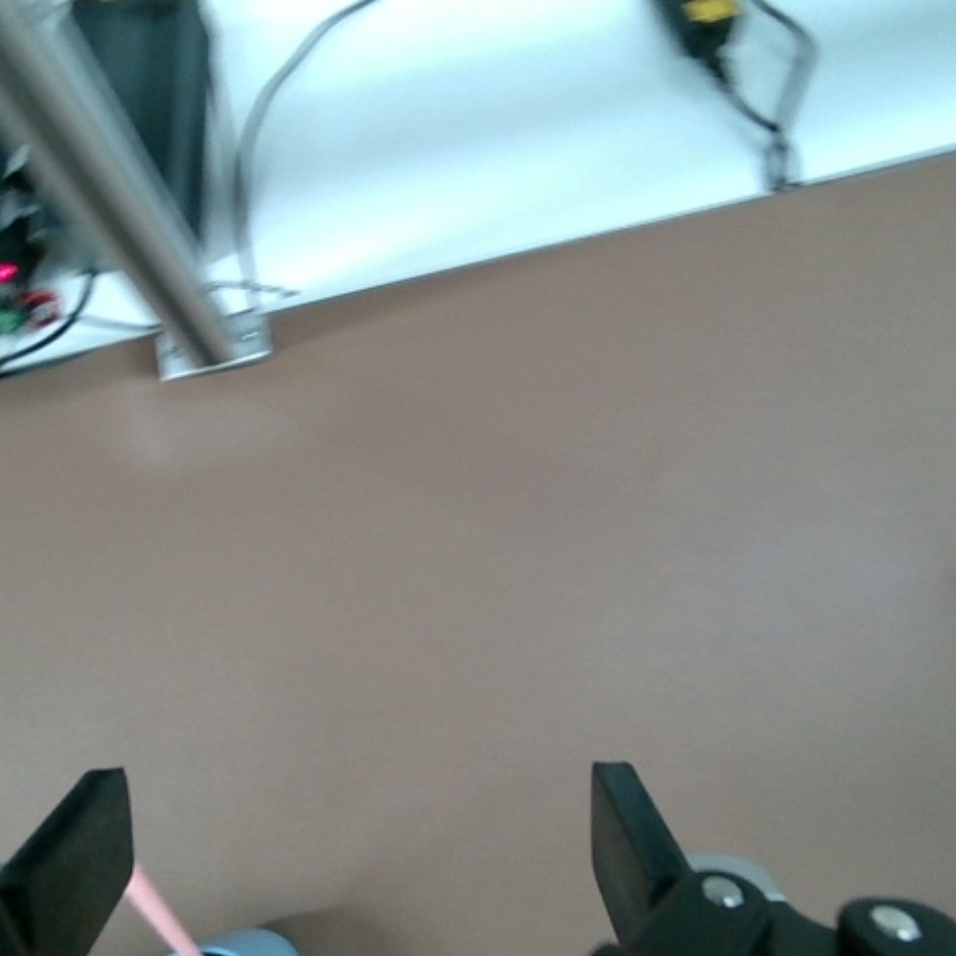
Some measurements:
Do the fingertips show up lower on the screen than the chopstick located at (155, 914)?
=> no
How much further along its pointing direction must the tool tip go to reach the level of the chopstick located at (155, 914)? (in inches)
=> 7.4 inches
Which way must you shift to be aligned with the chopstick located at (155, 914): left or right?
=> left
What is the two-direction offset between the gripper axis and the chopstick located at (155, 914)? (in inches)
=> left by 4.3 inches, down by 6.3 inches
